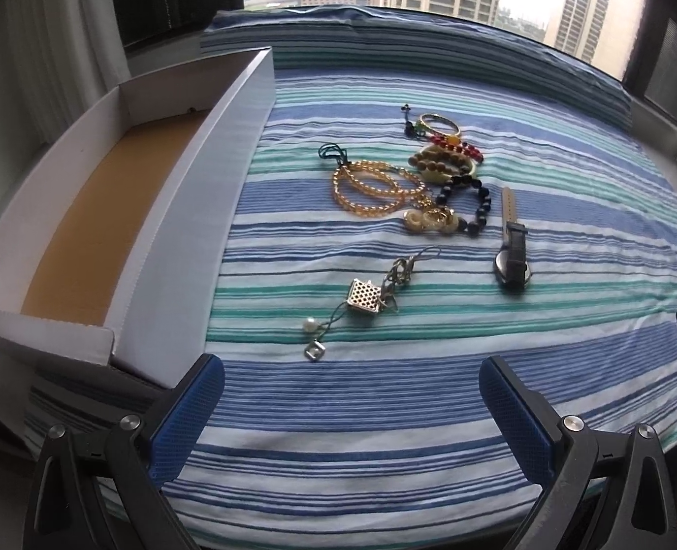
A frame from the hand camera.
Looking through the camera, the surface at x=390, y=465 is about 16.8 centimetres away.
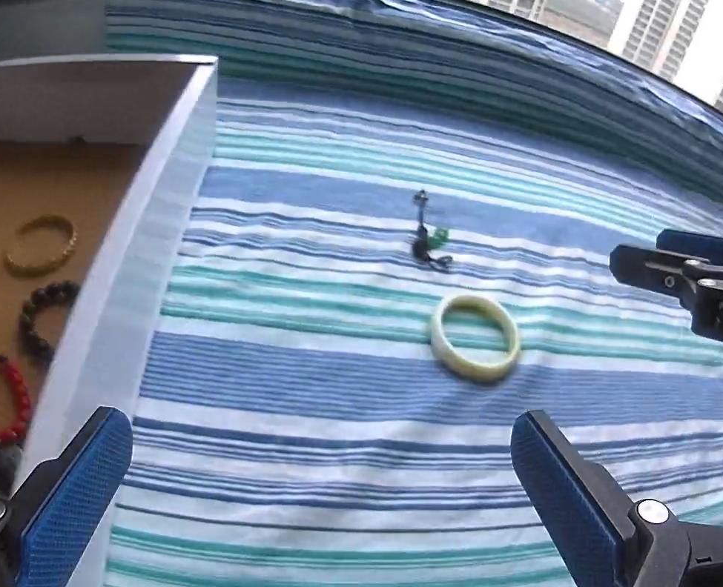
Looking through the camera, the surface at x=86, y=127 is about 39.2 centimetres away.
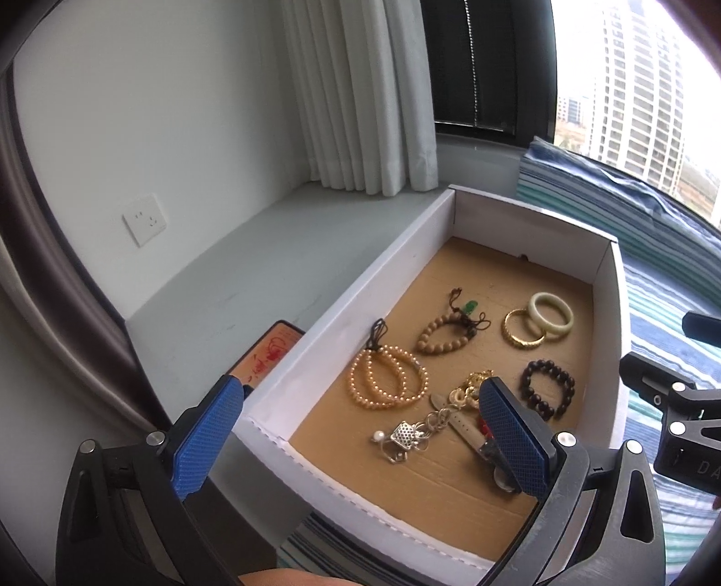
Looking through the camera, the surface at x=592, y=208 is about 43.7 centimetres away.
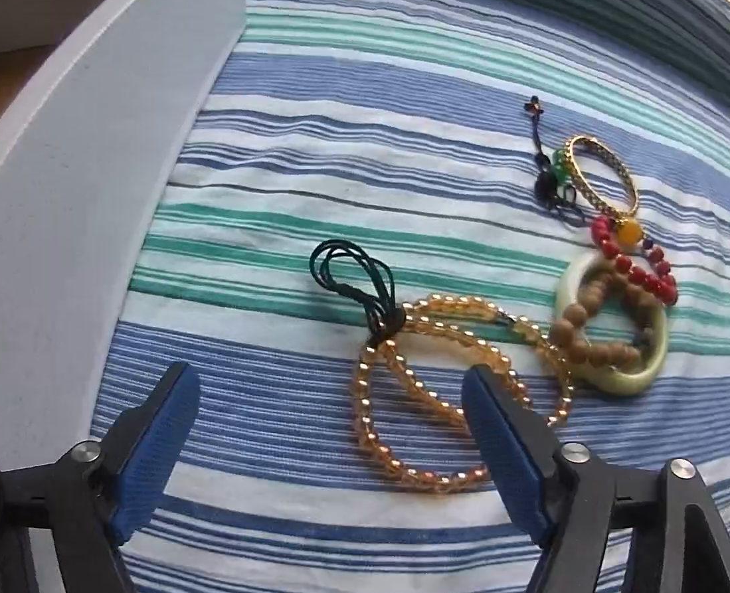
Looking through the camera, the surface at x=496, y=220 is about 19.9 centimetres away.
